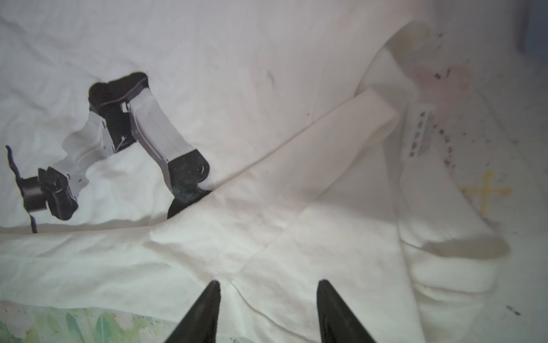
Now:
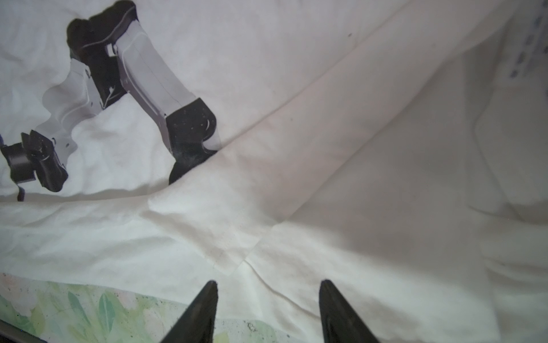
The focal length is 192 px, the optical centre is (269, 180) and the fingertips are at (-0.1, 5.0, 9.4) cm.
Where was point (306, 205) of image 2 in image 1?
[280, 238]
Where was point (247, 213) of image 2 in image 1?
[233, 244]
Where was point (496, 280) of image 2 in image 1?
[420, 300]
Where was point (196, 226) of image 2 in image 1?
[190, 254]
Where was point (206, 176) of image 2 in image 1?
[200, 213]
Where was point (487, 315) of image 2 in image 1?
[416, 328]
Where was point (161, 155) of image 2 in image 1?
[162, 192]
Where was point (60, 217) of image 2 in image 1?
[70, 247]
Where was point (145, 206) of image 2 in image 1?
[147, 237]
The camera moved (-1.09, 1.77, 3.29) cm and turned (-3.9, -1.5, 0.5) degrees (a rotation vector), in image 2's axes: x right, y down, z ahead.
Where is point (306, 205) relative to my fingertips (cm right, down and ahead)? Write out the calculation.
In image 1: (280, 238)
Lens distortion: small
Without the rotation = (280, 238) rotated by (3.9, 1.5, -0.5) degrees = (285, 224)
Parallax in x = 285 - 306 = -21 px
Pixels from centre = 285 - 269 = 16 px
Depth = (focal length * move right - pixels from centre * move ahead) / parallax = (192 * (-1.09) - 16 * 3.29) / (-21) = (-209.28 - 52.64) / (-21) = -261.92 / (-21) = 12.5 cm
Right of the camera ~ 2.5 cm
Down from the camera ~ 1.5 cm
From the fingertips = (right, down, depth) - fingertips = (2.5, 1.5, 12.5) - (-0.1, 5.0, 9.4) = (2.6, -3.5, 3.1) cm
Would the fingertips close on that exact spot? no
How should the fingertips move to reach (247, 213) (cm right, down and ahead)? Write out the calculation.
In image 1: (233, 244)
Lens distortion: small, but non-square pixels can throw off triangulation
Depth ~ 13.7 cm
Right of the camera ~ -1.5 cm
Down from the camera ~ 2.2 cm
From the fingertips = (right, down, depth) - fingertips = (-1.5, 2.2, 13.7) - (-0.1, 5.0, 9.4) = (-1.4, -2.8, 4.3) cm
Would the fingertips close on that exact spot? no
